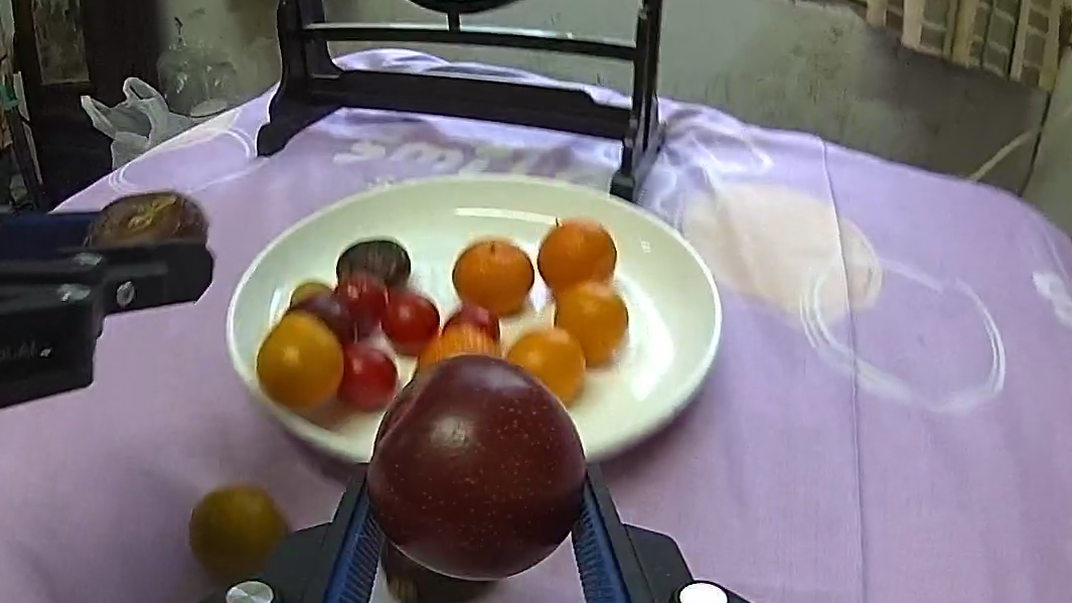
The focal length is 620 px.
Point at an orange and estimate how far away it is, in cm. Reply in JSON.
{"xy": [494, 277], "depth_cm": 32.8}
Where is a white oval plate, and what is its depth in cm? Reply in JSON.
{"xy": [662, 362], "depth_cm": 30.0}
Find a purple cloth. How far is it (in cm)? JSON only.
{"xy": [925, 436], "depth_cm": 25.6}
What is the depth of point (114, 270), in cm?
13.5
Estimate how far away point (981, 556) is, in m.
0.198
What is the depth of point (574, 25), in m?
1.048
